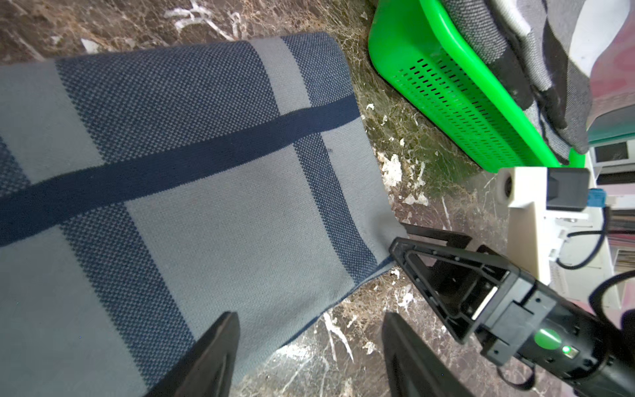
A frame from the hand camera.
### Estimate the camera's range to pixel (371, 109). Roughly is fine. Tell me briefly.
I'd estimate 25 cm.

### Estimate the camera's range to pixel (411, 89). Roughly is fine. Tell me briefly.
I'd estimate 25 cm.

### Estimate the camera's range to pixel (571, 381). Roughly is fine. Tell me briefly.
I'd estimate 16 cm.

